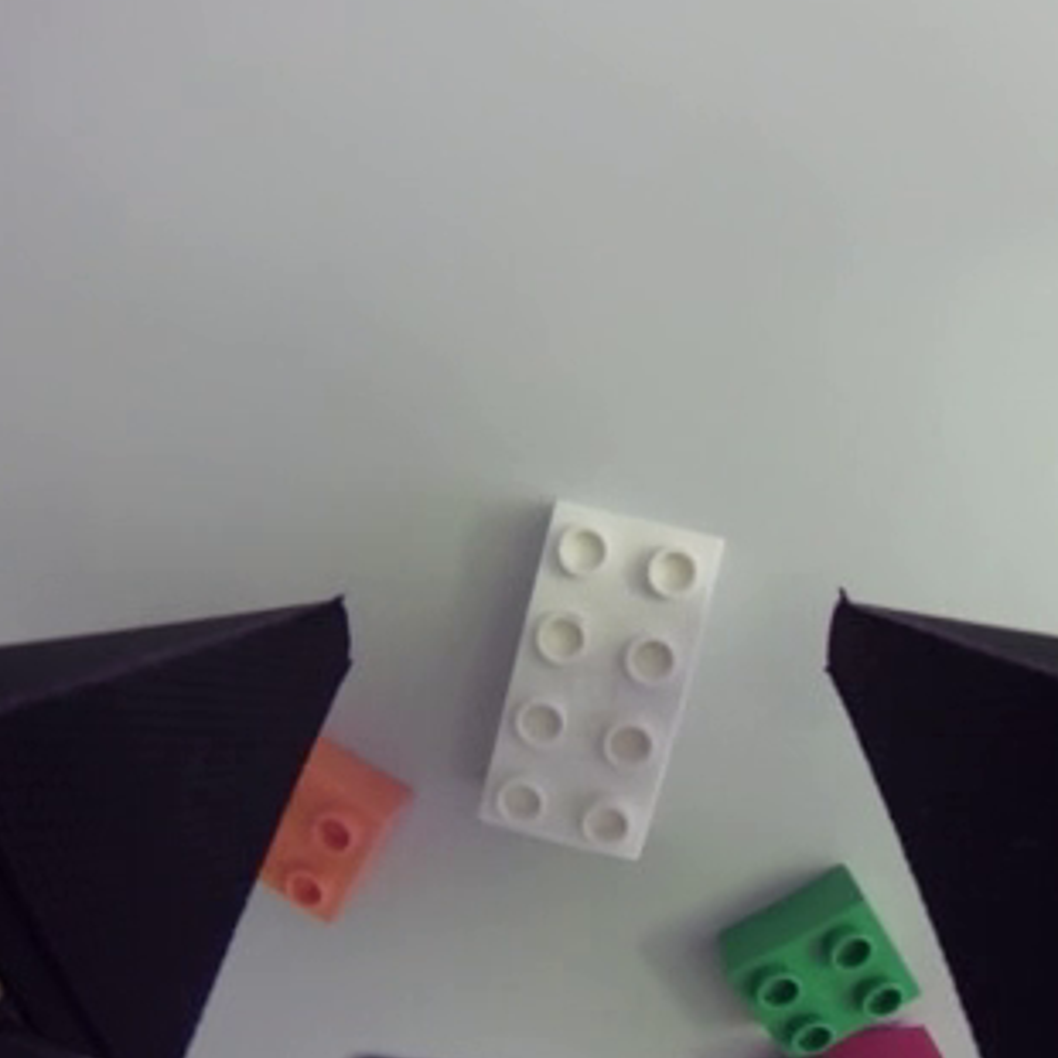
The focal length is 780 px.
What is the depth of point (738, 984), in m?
0.120
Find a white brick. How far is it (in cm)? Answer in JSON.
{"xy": [602, 684], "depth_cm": 14.1}
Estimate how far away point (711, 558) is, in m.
0.143
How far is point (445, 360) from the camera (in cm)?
16.4
